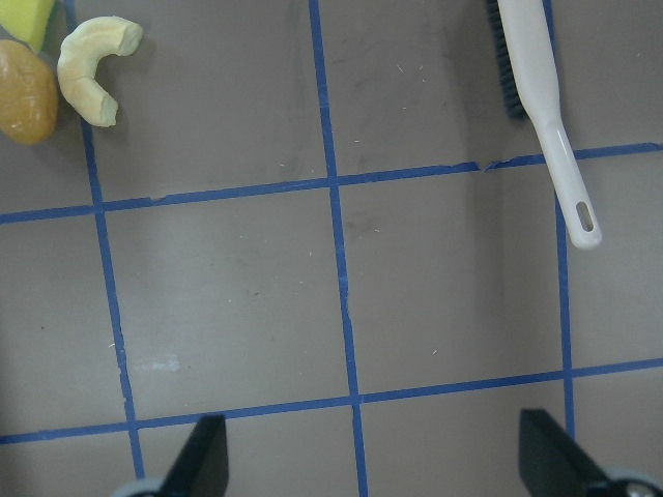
- larger camera distance point 76,116 or point 201,449: point 76,116
